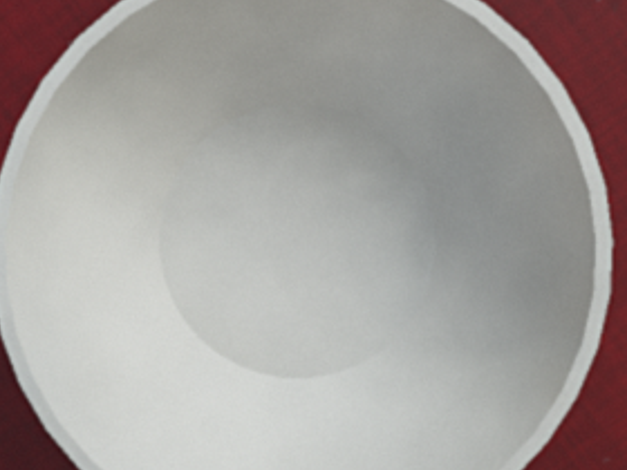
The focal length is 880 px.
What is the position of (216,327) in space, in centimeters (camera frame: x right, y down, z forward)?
(-2.3, 2.2, 20.4)

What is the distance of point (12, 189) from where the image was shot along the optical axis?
167 mm

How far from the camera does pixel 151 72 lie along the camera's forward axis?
0.182 metres

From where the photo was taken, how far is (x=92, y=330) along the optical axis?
18.9 cm

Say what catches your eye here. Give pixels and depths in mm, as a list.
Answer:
- bowl (301, 249): 202 mm

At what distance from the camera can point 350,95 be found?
196 millimetres

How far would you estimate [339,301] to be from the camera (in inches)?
8.01

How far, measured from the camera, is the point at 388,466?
19.0 cm

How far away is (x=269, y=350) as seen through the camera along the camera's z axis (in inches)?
8.05

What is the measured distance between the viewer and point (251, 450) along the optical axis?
0.639ft
